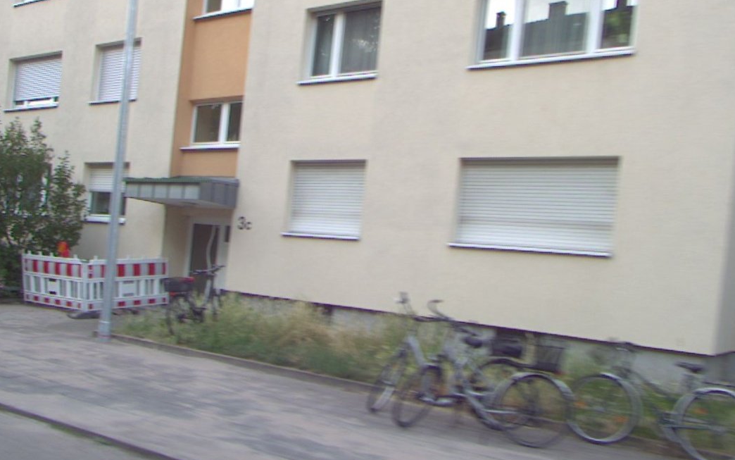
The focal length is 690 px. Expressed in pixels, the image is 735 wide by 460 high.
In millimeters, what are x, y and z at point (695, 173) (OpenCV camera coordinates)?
(4358, -694, 9639)

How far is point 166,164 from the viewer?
49.9 ft

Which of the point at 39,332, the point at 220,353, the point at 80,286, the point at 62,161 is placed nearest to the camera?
the point at 220,353

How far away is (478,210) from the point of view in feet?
37.4

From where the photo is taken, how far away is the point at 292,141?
43.9ft

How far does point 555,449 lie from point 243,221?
8.61 metres

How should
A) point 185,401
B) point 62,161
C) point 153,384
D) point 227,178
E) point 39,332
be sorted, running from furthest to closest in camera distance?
point 62,161 → point 227,178 → point 39,332 → point 153,384 → point 185,401

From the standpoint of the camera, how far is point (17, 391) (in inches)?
263

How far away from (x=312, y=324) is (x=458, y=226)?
286cm

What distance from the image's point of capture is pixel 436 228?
1153 cm

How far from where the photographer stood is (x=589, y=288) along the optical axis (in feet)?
33.3

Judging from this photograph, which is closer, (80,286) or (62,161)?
(80,286)

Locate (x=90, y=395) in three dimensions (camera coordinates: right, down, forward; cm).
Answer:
(-281, 161, 678)

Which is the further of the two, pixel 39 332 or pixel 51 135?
pixel 51 135

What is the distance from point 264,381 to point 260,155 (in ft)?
19.9

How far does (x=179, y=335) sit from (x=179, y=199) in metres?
3.81

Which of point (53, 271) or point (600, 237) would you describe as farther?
point (53, 271)

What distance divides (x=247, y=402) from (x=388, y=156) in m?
6.01

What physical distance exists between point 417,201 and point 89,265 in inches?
346

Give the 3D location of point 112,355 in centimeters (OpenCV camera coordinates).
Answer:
(-356, 167, 939)

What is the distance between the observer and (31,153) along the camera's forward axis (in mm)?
14522

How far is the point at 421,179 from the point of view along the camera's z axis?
11832 mm

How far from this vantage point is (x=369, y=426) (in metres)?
6.78
